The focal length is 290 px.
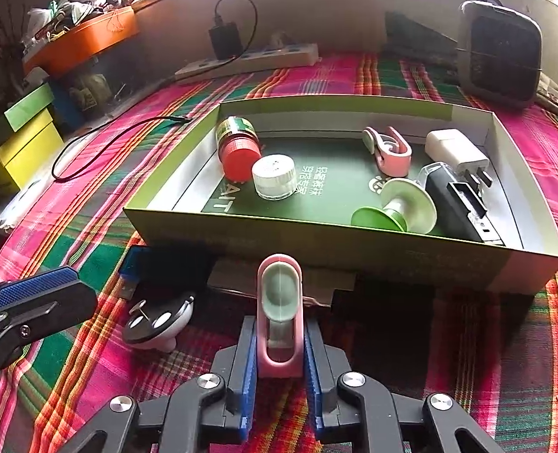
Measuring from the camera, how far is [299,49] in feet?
1.326

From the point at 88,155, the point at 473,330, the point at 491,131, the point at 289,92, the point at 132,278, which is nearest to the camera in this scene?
the point at 473,330

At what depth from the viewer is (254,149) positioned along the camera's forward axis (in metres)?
0.190

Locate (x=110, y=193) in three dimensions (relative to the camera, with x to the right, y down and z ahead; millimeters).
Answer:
(-165, -36, 247)

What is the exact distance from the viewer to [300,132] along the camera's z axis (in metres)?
0.240

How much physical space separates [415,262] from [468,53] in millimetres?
310

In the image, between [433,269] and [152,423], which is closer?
[152,423]

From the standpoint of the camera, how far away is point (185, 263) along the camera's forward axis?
15.0 cm

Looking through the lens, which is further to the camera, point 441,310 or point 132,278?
point 132,278

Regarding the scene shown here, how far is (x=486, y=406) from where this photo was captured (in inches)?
3.18

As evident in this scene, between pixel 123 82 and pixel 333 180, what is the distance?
0.583 m

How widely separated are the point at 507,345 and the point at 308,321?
0.330 ft

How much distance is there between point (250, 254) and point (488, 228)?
12.6cm

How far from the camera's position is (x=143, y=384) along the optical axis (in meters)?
0.117

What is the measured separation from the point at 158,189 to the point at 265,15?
0.463 m

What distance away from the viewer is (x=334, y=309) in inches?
4.83

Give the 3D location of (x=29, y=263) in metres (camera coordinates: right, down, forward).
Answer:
(-0.253, 0.030, 0.208)

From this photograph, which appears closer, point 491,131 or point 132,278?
point 132,278

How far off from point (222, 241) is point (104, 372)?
3.99 inches

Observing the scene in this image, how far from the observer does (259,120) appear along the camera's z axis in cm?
24.6

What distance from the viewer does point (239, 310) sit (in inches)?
5.46

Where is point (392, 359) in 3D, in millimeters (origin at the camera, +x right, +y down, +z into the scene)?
(50, 57, 108)

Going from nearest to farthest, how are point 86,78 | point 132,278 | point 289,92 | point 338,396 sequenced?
point 338,396, point 132,278, point 289,92, point 86,78
